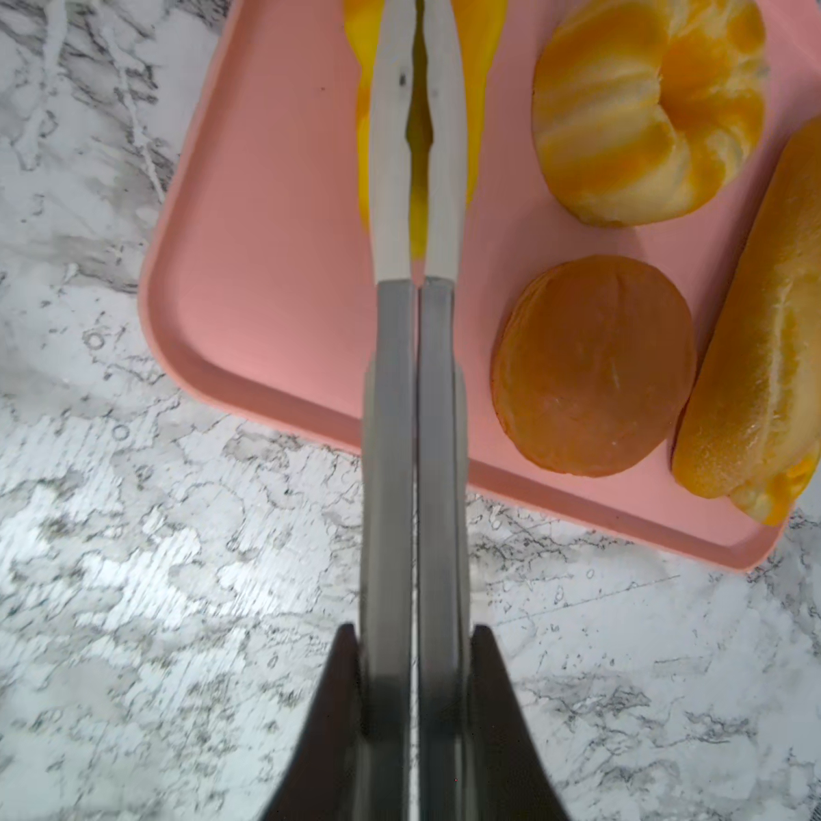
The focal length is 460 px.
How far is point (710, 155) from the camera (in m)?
0.179
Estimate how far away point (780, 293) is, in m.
0.221
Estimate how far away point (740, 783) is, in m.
0.368
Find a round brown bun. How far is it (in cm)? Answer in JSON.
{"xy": [595, 360], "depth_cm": 17.7}
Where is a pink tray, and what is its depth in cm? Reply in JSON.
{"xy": [258, 286], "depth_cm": 16.9}
